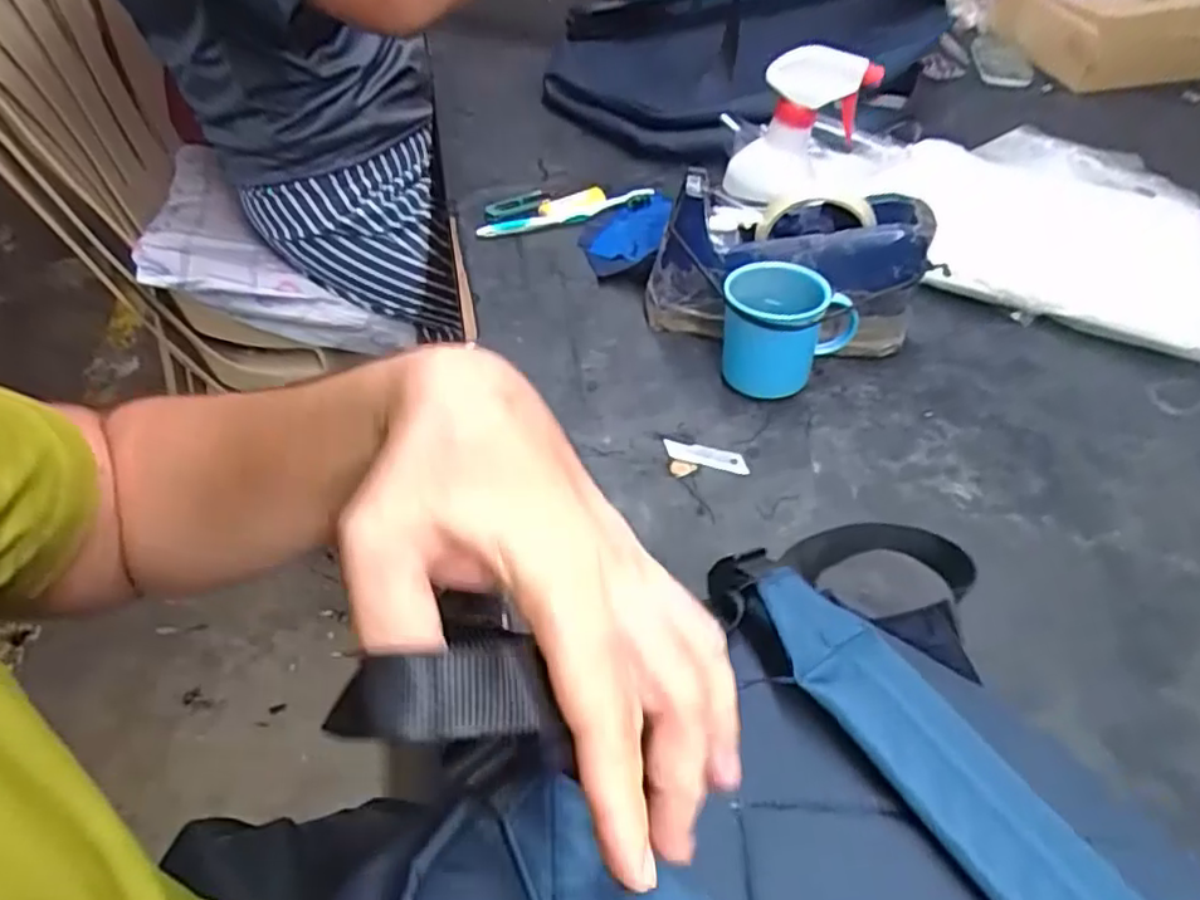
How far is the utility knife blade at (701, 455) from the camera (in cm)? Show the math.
Edge pixels: (665, 447), (748, 466)
Actual size across the view ≈ 6.1 cm
Size in pixels = sqrt((748 - 665)^2 + (466 - 447)^2) = 85 px
Focal length ≈ 780 px
Distance from the camera = focal length * actual size / size in pixels = 780 * 6.1 / 85 = 56.0 cm
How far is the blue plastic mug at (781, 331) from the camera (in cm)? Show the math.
Edge pixels: (782, 261), (782, 399)
Actual size across the view ≈ 10.5 cm
Size in pixels = 399 - 261 = 138 px
Distance from the camera = focal length * actual size / size in pixels = 780 * 10.5 / 138 = 59.3 cm
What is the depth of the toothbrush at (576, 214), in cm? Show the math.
Edge pixels: (479, 237), (653, 188)
Actual size across the view ≈ 17.3 cm
Size in pixels = sqrt((653 - 479)^2 + (237 - 188)^2) = 181 px
Distance from the camera = focal length * actual size / size in pixels = 780 * 17.3 / 181 = 74.6 cm
